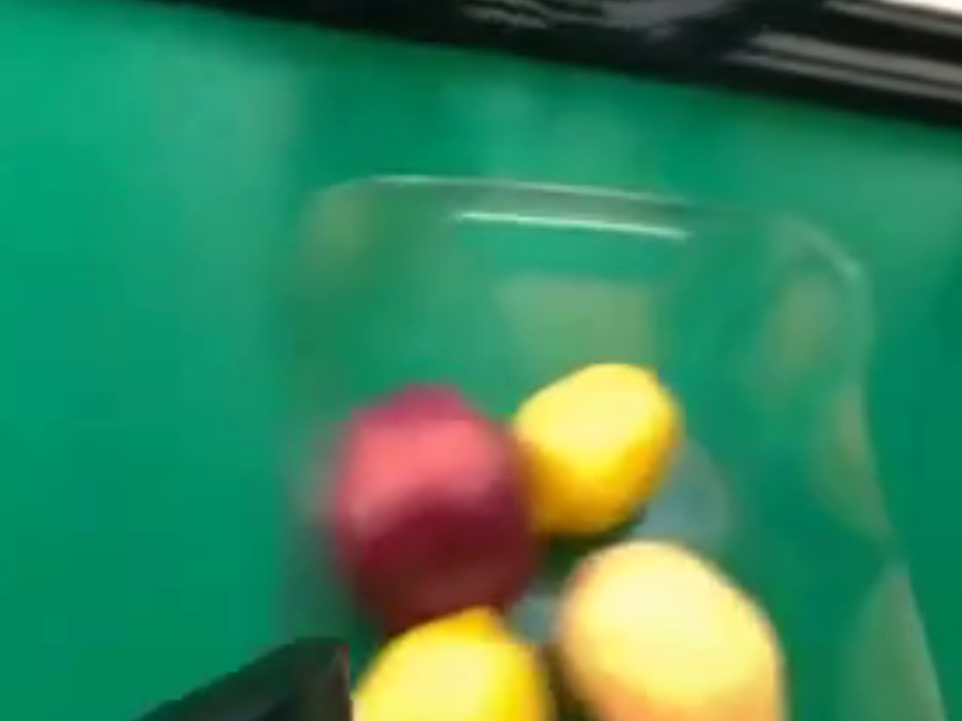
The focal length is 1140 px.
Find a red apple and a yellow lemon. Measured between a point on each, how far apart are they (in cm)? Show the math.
Red apple: pixel (432, 526), depth ≈ 31.5 cm
Yellow lemon: pixel (596, 421), depth ≈ 36.8 cm
Offset in the image plane ≈ 5.5 cm
Depth offset = 36.8 − 31.5 = 5.3 cm
Distance = √(offset in the image plane² + depth offset²) = √(5.5² + 5.3²) = 7.6 cm
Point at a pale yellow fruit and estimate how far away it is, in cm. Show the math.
Position in the image: (673, 663)
Opposite edges: (561, 665), (781, 665)
Size in the image = 781 − 561 = 220 px
Real size ≈ 6.4 cm
Distance from the camera = focal length × real size / size in the image = 1140 × 6.4 / 220 = 33.2 cm
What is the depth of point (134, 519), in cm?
36.0
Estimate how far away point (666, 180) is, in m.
0.507
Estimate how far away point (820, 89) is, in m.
0.558
